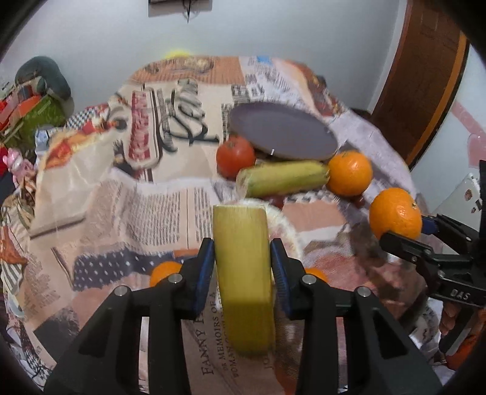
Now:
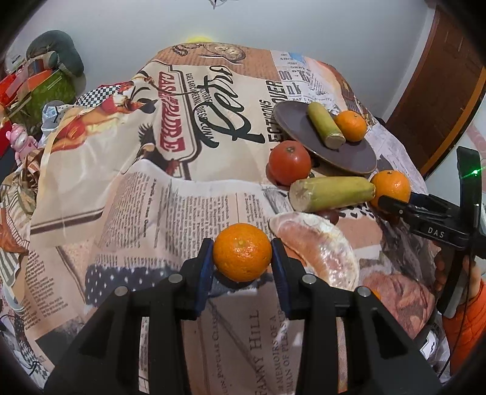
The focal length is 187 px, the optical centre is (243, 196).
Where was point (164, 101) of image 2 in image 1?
[135, 118]
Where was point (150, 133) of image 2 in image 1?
[121, 147]
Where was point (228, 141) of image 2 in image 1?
[185, 146]
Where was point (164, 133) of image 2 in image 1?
[133, 146]
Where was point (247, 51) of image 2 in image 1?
[215, 60]
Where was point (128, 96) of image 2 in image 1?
[104, 117]
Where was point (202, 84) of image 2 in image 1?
[169, 97]
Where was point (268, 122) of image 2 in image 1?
[225, 124]
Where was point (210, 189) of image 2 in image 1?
[167, 187]
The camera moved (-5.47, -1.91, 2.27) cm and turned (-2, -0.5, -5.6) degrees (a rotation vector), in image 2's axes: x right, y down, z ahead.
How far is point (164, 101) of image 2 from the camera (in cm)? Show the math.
Match in image 1: (135, 118)
Lens distortion: too large to triangulate
Depth by eye: about 25.1 cm
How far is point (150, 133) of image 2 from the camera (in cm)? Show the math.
Match in image 1: (121, 147)
Lens distortion: too large to triangulate
Depth by eye: about 19.8 cm
